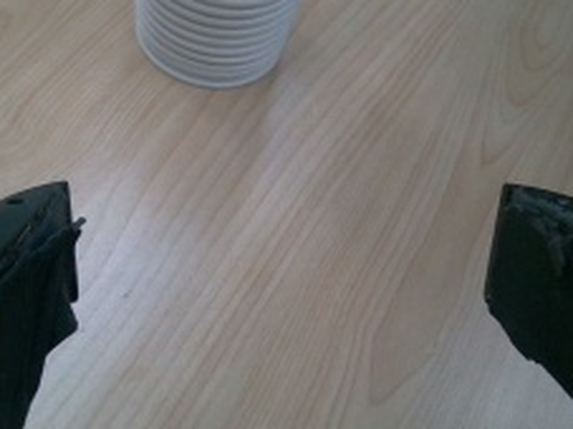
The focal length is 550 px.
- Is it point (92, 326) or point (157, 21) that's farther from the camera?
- Point (157, 21).
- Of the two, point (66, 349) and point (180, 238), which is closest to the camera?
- Point (66, 349).
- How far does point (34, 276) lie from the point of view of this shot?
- 7.5 cm.
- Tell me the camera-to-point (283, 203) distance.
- 23.0 cm.
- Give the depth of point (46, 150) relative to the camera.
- 21.3 cm.
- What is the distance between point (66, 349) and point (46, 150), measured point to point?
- 8.2 cm.
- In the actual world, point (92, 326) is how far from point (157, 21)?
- 12.8 cm.
